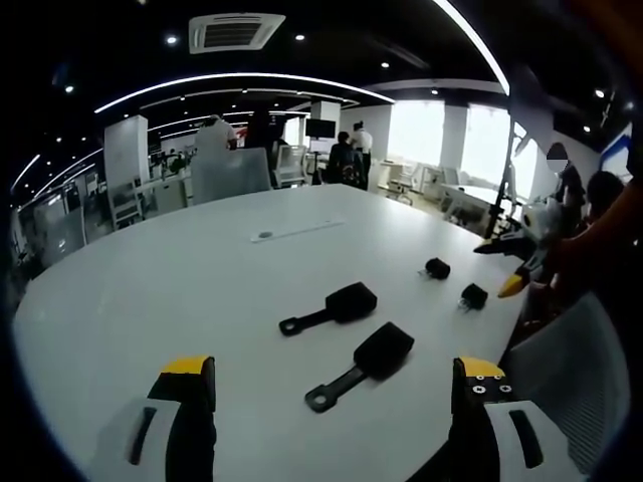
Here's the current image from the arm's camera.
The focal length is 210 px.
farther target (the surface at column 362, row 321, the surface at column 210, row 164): the surface at column 210, row 164
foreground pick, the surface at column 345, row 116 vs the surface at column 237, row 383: the surface at column 237, row 383
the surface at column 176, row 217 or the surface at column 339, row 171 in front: the surface at column 176, row 217
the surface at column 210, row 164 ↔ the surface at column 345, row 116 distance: 622 cm
